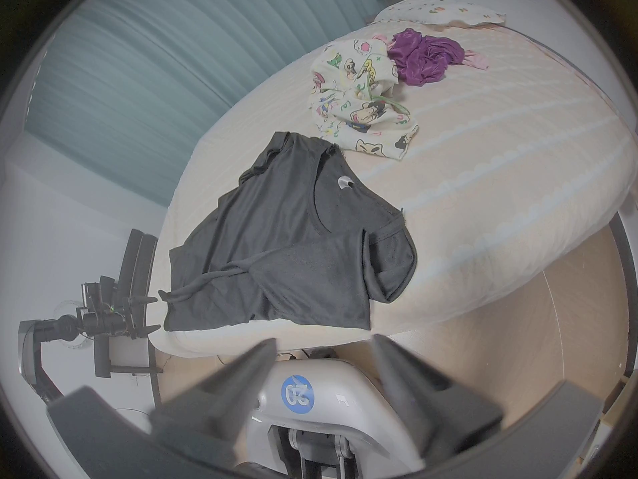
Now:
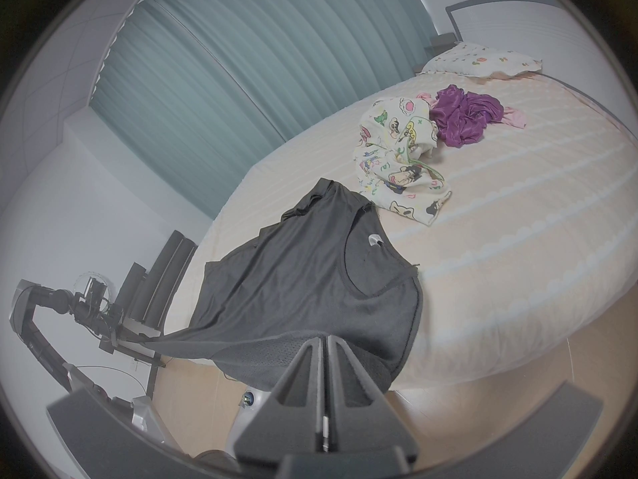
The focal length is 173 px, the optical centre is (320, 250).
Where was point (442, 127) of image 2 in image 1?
[401, 66]
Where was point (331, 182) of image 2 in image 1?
[288, 134]
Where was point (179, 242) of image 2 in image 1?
[139, 240]
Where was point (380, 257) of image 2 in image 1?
[354, 198]
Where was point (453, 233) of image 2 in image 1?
[426, 165]
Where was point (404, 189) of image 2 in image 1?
[369, 127]
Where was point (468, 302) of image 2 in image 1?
[453, 230]
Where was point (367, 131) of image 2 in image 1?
[321, 76]
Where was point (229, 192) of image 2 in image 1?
[180, 174]
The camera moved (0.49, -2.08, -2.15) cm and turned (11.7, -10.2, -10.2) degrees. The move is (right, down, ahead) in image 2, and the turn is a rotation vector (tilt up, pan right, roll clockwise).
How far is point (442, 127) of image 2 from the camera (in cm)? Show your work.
Same point in image 1: (401, 66)
Lens distortion: too large to triangulate
Depth by eye ≈ 28.0 cm
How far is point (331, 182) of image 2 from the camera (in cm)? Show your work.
Same point in image 1: (288, 134)
Lens distortion: too large to triangulate
Depth by eye ≈ 41.8 cm
